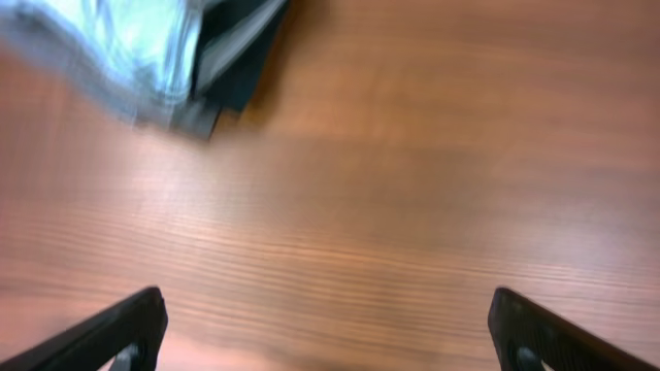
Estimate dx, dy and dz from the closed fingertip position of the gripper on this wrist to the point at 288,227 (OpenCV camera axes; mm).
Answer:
(-47, 13, 285)

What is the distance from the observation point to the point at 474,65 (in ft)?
1.407

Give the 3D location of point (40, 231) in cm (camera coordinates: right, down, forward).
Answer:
(-32.3, 5.0, 36.9)

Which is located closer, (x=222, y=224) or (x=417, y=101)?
(x=222, y=224)

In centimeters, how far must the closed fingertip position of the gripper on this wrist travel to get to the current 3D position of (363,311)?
29.2

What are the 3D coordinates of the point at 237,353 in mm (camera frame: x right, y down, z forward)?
(-99, 178, 354)

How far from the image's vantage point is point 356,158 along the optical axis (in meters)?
0.399

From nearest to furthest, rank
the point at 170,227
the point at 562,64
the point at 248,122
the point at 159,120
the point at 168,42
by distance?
1. the point at 168,42
2. the point at 159,120
3. the point at 170,227
4. the point at 248,122
5. the point at 562,64

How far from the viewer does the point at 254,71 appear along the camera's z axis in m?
0.364

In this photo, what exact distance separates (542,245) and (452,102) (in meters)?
0.201

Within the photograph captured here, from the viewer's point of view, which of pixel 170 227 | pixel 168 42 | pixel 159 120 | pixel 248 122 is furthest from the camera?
pixel 248 122

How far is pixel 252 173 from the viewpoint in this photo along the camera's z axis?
391mm

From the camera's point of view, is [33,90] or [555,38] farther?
[555,38]

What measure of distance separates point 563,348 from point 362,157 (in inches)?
13.39

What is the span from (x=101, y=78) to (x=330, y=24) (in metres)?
0.271

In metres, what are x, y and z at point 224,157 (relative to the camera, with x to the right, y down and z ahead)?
(-0.125, -0.034, 0.393)

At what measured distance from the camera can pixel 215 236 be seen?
14.78 inches

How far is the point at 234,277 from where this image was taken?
368 millimetres

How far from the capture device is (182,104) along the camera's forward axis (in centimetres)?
34.2

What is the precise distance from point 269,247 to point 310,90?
0.197 meters

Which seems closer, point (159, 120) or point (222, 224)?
point (159, 120)

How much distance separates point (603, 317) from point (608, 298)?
0.076ft

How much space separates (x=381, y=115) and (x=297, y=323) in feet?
0.849

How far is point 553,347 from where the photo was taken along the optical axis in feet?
0.227

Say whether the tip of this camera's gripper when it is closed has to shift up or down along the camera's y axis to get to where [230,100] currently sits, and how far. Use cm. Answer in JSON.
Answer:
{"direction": "up", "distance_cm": 12.5}

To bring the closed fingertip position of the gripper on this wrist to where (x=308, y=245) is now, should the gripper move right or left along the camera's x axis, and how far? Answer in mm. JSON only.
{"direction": "left", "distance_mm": 24}

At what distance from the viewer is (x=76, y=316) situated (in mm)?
354
